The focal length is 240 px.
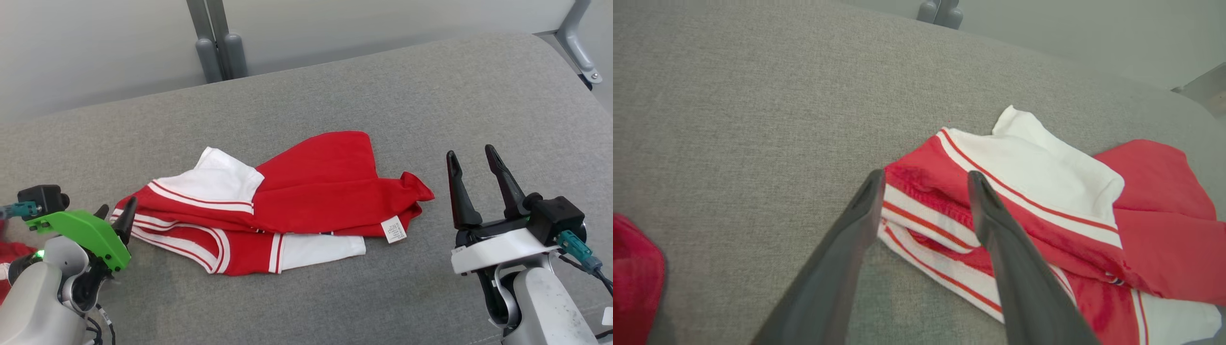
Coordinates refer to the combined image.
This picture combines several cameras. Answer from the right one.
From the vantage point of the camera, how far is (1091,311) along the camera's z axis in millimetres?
163

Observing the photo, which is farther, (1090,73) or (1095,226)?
(1090,73)

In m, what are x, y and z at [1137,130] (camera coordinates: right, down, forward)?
(0.290, -0.046, 0.298)

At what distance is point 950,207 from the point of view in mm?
141

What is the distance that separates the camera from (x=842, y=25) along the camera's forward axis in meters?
0.228

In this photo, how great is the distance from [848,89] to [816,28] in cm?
8.2

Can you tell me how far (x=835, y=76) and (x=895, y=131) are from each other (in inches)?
2.73

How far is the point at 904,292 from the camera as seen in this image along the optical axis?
0.140 meters

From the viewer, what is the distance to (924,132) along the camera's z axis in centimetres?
19.3

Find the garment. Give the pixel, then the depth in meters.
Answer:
(1043, 178), 0.185 meters

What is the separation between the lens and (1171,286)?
0.578 ft

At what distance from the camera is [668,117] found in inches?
5.69

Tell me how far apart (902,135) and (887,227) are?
0.249ft

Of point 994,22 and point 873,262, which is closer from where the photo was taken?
point 873,262

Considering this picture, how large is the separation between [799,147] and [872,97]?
0.071 m

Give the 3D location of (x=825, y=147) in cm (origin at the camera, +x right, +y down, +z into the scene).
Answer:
(-6.4, -1.2, 16.3)

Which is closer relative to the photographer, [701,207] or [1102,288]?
[701,207]

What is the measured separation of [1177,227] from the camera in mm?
197
